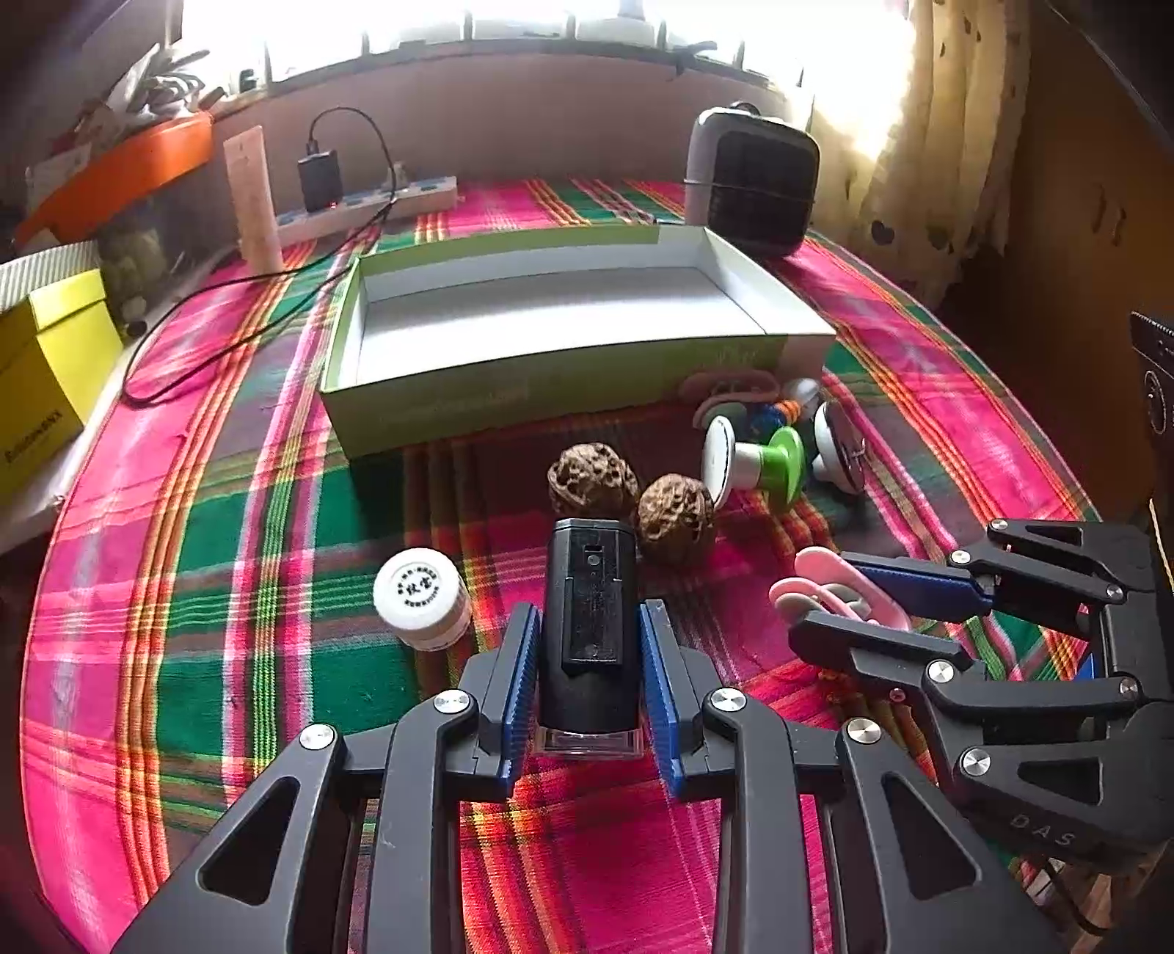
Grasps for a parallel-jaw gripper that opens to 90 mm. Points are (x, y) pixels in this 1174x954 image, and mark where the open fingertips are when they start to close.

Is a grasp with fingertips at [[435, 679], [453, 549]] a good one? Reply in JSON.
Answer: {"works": true}

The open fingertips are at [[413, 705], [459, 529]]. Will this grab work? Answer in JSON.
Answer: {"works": true}

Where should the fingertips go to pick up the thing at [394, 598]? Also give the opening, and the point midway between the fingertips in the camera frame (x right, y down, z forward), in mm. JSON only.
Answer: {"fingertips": [[363, 647], [493, 572]], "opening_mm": 48, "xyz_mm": [-48, 34, 130]}

